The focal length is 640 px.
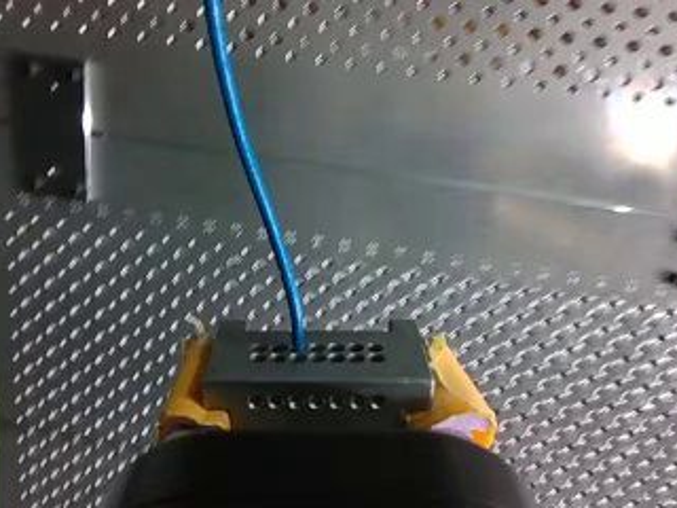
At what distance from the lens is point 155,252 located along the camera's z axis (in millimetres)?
470

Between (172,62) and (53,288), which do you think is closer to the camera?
(172,62)

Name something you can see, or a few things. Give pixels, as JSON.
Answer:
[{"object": "blue cable", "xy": [244, 149]}]

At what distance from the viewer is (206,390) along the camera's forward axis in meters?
0.118

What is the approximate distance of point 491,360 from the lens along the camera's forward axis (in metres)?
0.477

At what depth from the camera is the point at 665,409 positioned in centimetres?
47.9

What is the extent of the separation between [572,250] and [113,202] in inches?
12.87

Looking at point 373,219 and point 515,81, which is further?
point 373,219

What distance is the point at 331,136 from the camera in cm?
43.5

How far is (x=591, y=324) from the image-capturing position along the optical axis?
463 millimetres

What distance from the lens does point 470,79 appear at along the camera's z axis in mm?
418

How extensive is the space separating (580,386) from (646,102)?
0.203m

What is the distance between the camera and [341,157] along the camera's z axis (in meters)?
0.438

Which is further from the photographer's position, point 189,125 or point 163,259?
point 163,259

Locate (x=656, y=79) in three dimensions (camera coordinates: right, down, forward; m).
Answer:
(0.198, -0.109, 0.413)

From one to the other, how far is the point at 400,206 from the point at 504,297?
100mm

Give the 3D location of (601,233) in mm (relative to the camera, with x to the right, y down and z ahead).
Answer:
(178, -13, 443)

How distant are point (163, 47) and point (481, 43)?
20.6 cm
